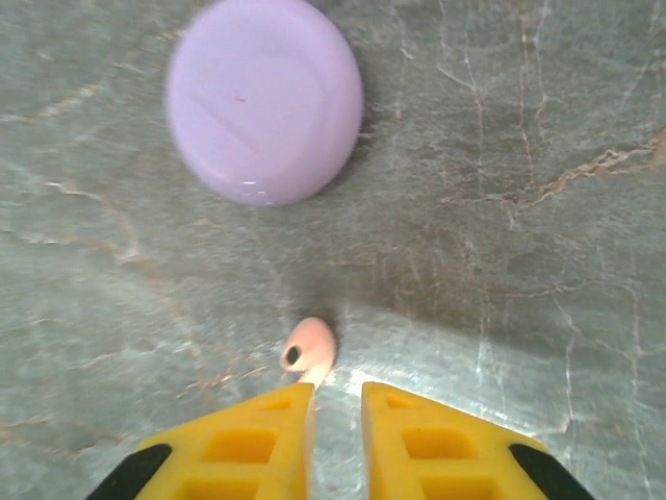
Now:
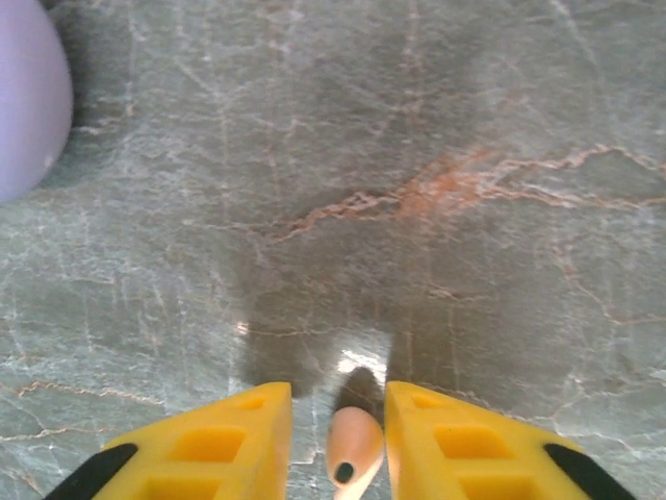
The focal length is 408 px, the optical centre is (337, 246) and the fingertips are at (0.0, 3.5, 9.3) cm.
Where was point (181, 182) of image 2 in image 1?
[440, 166]
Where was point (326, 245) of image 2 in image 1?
[577, 203]
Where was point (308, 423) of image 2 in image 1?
[561, 386]
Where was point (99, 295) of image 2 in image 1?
[361, 276]
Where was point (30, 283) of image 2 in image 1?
[302, 273]
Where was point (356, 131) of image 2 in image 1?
[605, 96]
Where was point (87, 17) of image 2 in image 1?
[369, 49]
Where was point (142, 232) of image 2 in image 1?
[403, 215]
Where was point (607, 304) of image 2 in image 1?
out of view
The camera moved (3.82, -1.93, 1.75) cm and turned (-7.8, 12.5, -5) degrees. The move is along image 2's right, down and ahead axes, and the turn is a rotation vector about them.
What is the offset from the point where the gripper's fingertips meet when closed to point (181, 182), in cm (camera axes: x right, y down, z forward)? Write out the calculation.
In image 1: (440, 166)
Lens distortion: small
Corrected for the turn = (440, 166) rotated by (7.8, -12.5, 5) degrees = (360, 115)
Parallax in x = 360 - 181 = 179 px
Pixels from centre = 360 - 337 = 23 px
Depth = (focal length * move right - pixels from centre * move ahead) / parallax = (408 * 3.82 - 23 * 1.75) / 179 = (1558.56 - 40.25) / 179 = 1518.31 / 179 = 8.5 cm
Right of the camera = (x - centre x) * depth / focal length = (181 - 337) * 8.5 / 408 = -3.2 cm
Down from the camera = (y - centre y) * depth / focal length = (182 - 246) * 8.5 / 408 = -1.3 cm
From the fingertips = (right, down, depth) - fingertips = (-3.2, -1.3, 8.5) - (0.0, 3.5, 9.3) = (-3.2, -4.8, -0.8) cm
Is that point where the fingertips would close? no
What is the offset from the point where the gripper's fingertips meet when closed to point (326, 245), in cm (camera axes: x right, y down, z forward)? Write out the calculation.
In image 1: (577, 203)
Lens distortion: small
Corrected for the turn = (577, 203) rotated by (7.8, -12.5, 5) degrees = (477, 169)
Parallax in x = 477 - 326 = 151 px
Pixels from centre = 477 - 337 = 140 px
Depth = (focal length * move right - pixels from centre * move ahead) / parallax = (408 * 3.82 - 140 * 1.75) / 151 = (1558.56 - 245) / 151 = 1313.56 / 151 = 8.7 cm
Right of the camera = (x - centre x) * depth / focal length = (326 - 337) * 8.7 / 408 = -0.2 cm
Down from the camera = (y - centre y) * depth / focal length = (245 - 246) * 8.7 / 408 = 0.0 cm
From the fingertips = (right, down, depth) - fingertips = (-0.2, 0.0, 8.7) - (0.0, 3.5, 9.3) = (-0.2, -3.5, -0.6) cm
Is that point where the fingertips would close? no
